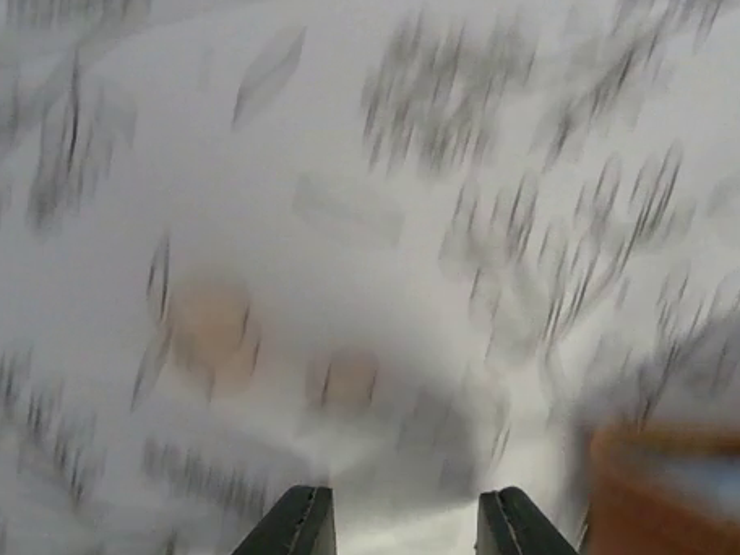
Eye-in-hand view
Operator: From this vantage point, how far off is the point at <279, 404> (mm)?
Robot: 93mm.
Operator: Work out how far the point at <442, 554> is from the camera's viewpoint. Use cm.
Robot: 11cm.
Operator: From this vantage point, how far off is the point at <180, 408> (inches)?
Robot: 4in.
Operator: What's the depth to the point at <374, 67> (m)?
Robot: 0.08m.
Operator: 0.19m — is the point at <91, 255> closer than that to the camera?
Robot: Yes.
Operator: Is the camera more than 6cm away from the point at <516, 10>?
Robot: Yes.
